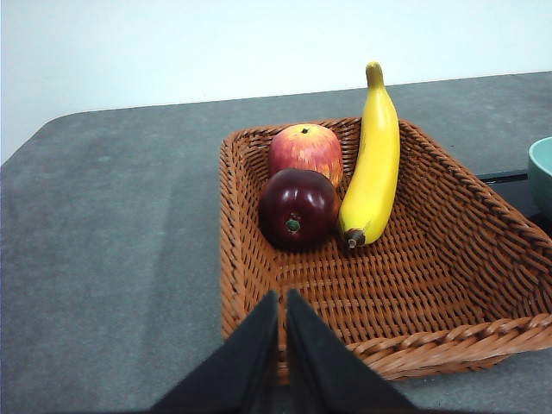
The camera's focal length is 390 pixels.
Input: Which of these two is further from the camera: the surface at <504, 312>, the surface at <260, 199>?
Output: The surface at <260, 199>
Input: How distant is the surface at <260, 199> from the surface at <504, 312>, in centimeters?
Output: 18.0 centimeters
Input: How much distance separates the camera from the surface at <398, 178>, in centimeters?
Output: 38.1 centimeters
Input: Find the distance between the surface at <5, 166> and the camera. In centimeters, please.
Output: 50.1 centimeters
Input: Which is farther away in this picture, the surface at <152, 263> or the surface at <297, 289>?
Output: The surface at <152, 263>
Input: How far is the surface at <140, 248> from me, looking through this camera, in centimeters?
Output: 34.4 centimeters
